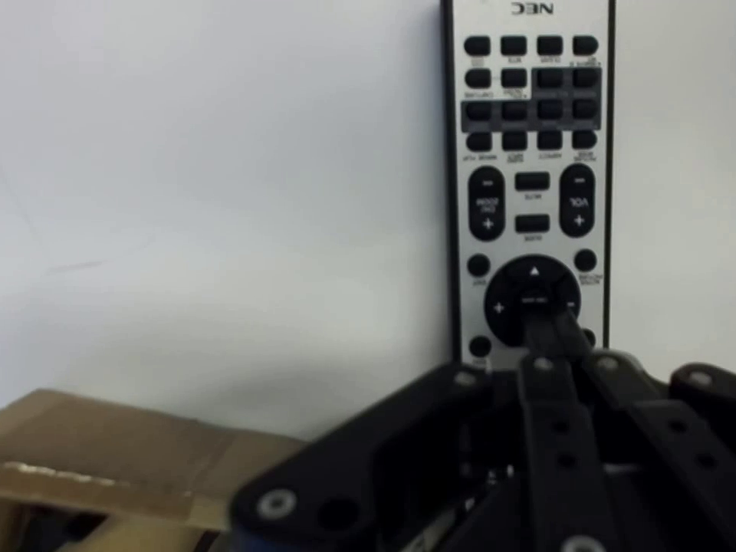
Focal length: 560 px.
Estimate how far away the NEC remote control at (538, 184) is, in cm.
17.3
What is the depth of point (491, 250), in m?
0.170
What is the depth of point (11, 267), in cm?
16.6
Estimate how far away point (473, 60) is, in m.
0.161
